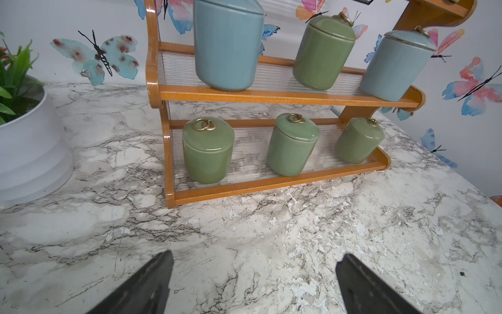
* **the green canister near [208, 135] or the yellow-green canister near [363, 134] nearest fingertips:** The green canister.
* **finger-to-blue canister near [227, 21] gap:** 187 millimetres.
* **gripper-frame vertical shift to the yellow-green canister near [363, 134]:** Down: 31 millimetres.
